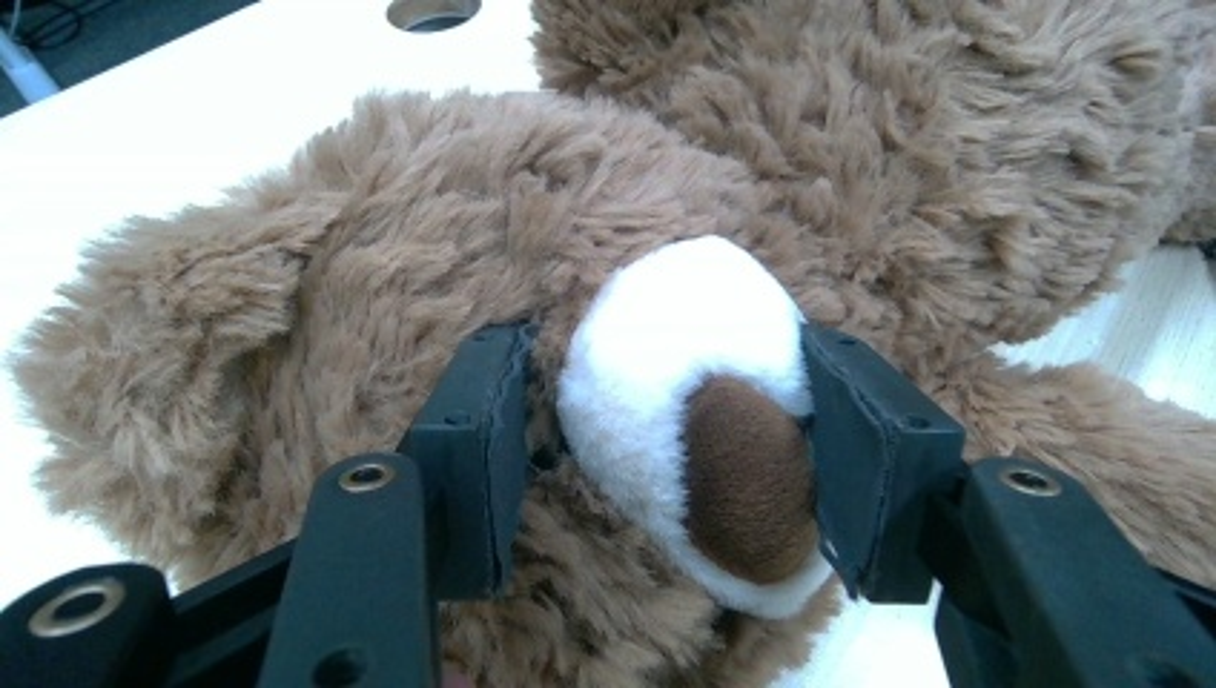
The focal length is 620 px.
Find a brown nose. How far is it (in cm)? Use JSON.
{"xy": [747, 474], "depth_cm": 8.1}
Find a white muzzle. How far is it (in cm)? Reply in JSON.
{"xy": [684, 388], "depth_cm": 8.1}
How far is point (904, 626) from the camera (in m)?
0.150
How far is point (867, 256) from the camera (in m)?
0.114
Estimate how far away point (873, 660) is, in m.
0.146
